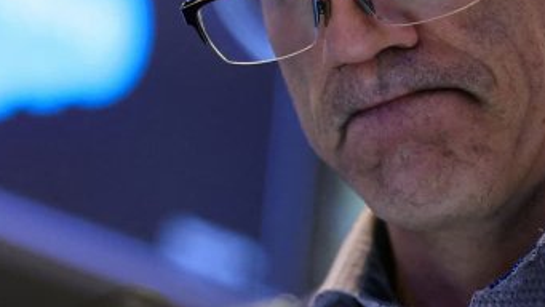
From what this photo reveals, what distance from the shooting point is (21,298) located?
343 centimetres

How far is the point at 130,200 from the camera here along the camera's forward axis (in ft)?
10.3

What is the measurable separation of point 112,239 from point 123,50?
377 mm

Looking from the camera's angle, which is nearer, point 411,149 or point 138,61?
point 411,149

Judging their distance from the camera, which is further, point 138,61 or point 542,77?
point 138,61

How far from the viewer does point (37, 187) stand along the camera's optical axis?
2.97 meters

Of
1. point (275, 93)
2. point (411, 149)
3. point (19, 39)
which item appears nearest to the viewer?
point (411, 149)

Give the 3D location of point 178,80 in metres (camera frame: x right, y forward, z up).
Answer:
(-0.19, 3.27, 0.15)

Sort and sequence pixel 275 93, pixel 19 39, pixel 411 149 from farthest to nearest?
pixel 275 93 → pixel 19 39 → pixel 411 149

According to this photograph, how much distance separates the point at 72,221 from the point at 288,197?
64cm

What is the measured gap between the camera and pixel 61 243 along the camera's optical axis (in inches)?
118

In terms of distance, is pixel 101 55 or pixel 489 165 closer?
pixel 489 165

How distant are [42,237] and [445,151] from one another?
1788mm

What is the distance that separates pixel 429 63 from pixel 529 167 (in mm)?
121

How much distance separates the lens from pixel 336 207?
3567 mm

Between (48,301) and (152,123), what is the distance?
524mm

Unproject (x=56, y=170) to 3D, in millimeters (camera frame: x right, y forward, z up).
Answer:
(-405, 3006, -32)

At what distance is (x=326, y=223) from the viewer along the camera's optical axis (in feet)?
11.6

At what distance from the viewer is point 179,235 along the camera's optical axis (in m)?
3.21

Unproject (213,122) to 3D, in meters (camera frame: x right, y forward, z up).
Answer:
(-0.12, 3.34, 0.06)

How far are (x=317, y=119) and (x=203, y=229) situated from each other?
1.95 m

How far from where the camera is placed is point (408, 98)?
128 cm

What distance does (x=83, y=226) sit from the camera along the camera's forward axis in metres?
3.04
